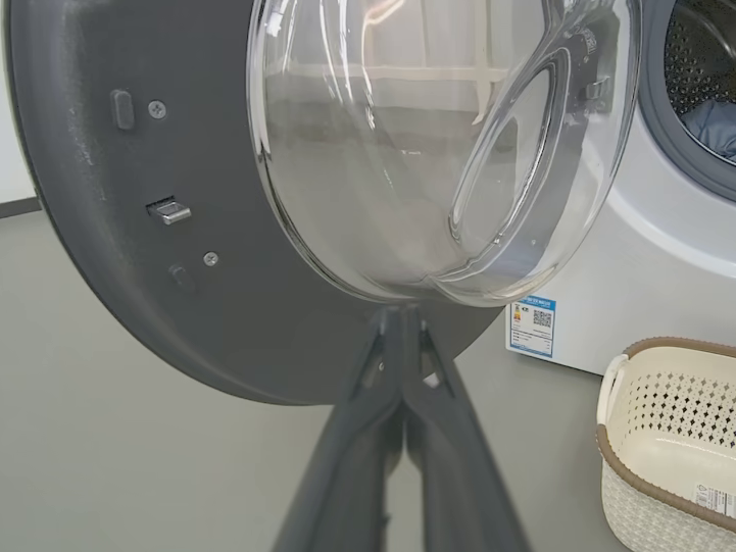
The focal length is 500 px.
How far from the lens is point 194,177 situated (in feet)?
0.677

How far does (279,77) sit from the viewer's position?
0.205 meters

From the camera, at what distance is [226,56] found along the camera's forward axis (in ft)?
0.654

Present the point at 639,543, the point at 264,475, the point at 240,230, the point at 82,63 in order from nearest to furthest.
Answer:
the point at 82,63 → the point at 240,230 → the point at 639,543 → the point at 264,475

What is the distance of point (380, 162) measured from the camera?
0.746ft

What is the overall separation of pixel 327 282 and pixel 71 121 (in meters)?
0.130

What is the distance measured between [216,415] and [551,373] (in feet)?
1.521

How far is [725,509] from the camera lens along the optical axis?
0.496 m

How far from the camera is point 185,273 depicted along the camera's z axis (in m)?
0.214

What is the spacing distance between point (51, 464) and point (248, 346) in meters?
0.602

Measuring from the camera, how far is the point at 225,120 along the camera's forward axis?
0.681 feet

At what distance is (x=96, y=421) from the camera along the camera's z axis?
2.439 ft

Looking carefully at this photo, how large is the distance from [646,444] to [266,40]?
0.606 meters

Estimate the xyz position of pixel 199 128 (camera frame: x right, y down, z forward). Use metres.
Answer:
(-0.067, -0.059, 0.202)

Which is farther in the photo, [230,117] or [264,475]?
[264,475]

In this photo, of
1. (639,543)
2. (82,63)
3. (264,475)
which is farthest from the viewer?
(264,475)

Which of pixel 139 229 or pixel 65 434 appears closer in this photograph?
pixel 139 229

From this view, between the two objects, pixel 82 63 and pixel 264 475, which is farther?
pixel 264 475

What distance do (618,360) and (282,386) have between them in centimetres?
38.8

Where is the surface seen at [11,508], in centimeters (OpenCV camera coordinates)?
(-42.4, 27.7, 64.7)

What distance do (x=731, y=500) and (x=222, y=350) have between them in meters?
0.558

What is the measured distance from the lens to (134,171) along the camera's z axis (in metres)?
0.190

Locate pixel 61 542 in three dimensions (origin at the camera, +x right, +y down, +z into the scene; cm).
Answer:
(-34.0, 29.7, 60.5)
